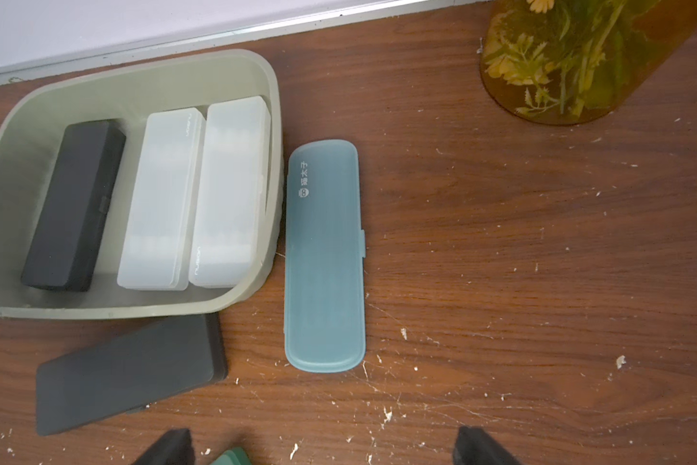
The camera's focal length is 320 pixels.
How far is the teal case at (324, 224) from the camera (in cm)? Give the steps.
Real size: about 21.8 cm
Edges: (324, 140), (324, 372)
Apparent size = 372 - 140 = 232 px
Distance from the camera = focal length * real size / apparent size = 320 * 21.8 / 232 = 30.1 cm
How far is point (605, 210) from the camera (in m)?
0.29
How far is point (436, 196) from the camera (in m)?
0.32
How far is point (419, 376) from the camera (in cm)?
28.5
